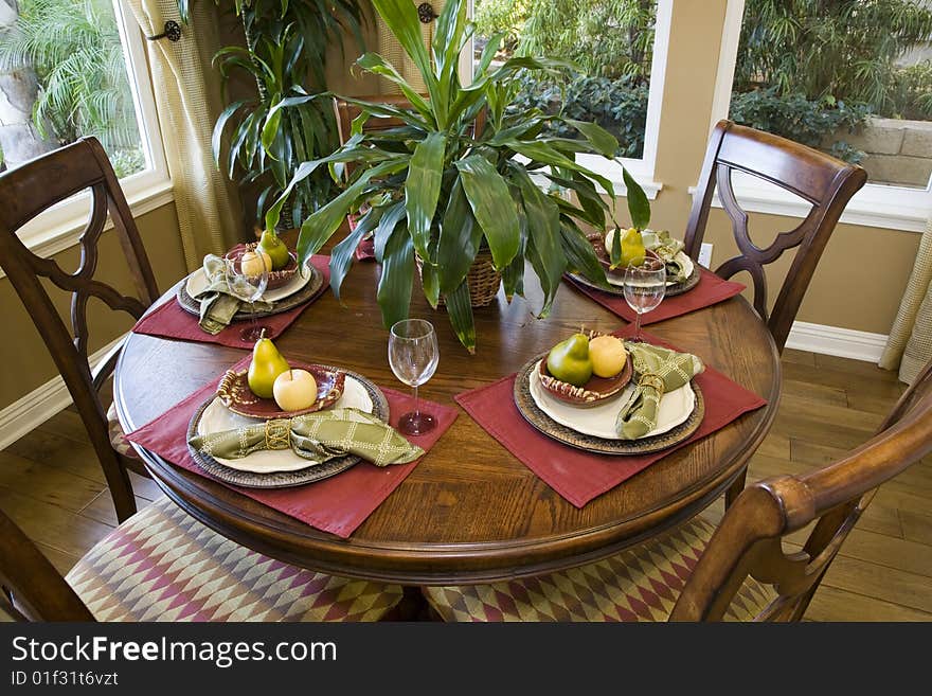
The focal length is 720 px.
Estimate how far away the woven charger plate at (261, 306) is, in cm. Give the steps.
Endpoints: (175, 296), (322, 286)
Real span ≈ 30.0 cm
Span in the image = √((322 − 175)² + (296 − 286)²) = 147 px
Distance = focal length × real span ÷ span in the image = 720 × 30.0 ÷ 147 = 146.9 cm
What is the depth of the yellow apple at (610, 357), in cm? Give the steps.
Endpoints: (607, 335), (607, 378)
Real span ≈ 6.9 cm
Span in the image = 378 − 335 = 43 px
Distance = focal length × real span ÷ span in the image = 720 × 6.9 ÷ 43 = 115.5 cm
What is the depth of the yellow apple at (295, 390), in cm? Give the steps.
Endpoints: (272, 390), (317, 390)
Real span ≈ 6.9 cm
Span in the image = 317 − 272 = 45 px
Distance = focal length × real span ÷ span in the image = 720 × 6.9 ÷ 45 = 110.4 cm
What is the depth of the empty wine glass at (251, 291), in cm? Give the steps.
Endpoints: (245, 245), (262, 336)
Real span ≈ 17.2 cm
Span in the image = √((262 − 245)² + (336 − 245)²) = 93 px
Distance = focal length × real span ÷ span in the image = 720 × 17.2 ÷ 93 = 133.2 cm
